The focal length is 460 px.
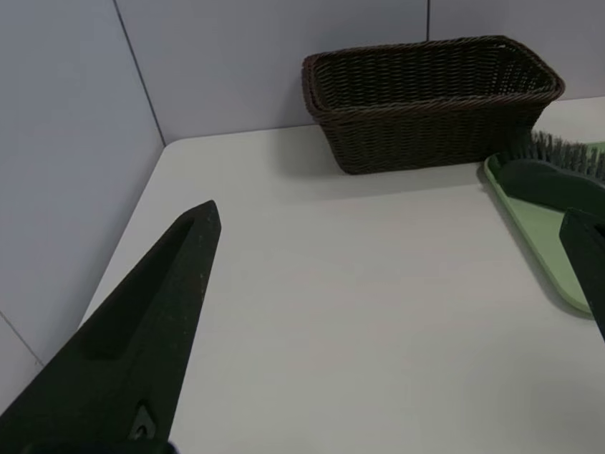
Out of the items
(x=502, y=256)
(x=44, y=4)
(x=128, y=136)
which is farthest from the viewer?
(x=128, y=136)

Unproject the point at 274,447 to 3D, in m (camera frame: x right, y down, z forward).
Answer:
(-0.018, 0.150, 0.314)

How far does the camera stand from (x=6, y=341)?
362 millimetres

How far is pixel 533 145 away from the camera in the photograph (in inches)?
18.76

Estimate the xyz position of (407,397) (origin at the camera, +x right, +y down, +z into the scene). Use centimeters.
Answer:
(7.6, 12.4, 32.6)

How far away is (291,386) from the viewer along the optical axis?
13.80 inches

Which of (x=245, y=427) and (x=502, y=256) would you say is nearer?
(x=245, y=427)

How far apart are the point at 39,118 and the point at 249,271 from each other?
22.8cm

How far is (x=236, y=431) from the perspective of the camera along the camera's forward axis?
0.328m

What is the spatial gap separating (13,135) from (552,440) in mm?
462

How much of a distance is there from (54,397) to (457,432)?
0.956 ft

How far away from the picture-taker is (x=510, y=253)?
427 mm

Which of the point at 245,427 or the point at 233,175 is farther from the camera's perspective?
the point at 233,175

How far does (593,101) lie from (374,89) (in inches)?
13.57

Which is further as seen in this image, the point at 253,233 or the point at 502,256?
the point at 253,233

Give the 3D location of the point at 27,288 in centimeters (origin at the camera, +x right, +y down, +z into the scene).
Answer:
(-21.9, 5.0, 39.3)

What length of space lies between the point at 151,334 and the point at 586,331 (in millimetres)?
370

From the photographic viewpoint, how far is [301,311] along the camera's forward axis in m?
0.409

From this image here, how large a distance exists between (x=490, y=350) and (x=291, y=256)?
0.696 feet

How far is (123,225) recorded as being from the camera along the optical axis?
0.571 metres

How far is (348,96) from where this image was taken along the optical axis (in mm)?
663

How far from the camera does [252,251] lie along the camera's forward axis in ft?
1.590

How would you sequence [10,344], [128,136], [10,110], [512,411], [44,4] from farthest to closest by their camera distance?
[128,136], [44,4], [10,110], [10,344], [512,411]
